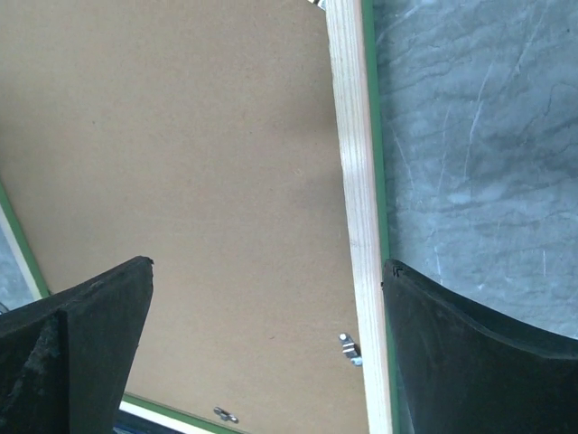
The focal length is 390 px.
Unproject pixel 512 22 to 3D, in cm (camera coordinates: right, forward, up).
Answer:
(8.6, 15.1, 7.5)

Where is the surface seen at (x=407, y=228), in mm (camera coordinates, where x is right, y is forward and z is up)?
(61, 203, -6)

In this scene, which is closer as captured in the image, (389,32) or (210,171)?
(389,32)

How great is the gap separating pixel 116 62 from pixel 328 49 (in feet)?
0.436

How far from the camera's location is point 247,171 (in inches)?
9.04

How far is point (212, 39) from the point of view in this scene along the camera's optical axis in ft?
0.671

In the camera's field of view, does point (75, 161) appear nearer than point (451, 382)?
No

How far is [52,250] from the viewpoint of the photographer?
1.151 ft

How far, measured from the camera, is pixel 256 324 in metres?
0.281

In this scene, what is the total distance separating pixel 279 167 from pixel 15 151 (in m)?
0.236

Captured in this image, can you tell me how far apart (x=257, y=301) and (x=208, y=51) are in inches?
6.35

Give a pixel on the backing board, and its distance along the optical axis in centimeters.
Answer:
(162, 136), 24.6 centimeters

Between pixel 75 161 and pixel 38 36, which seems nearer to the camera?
pixel 38 36

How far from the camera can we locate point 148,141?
25.2 cm

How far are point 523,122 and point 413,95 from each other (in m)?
0.046

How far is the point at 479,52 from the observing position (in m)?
0.159

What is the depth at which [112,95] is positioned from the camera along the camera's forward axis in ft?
0.804

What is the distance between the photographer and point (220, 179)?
9.47 inches
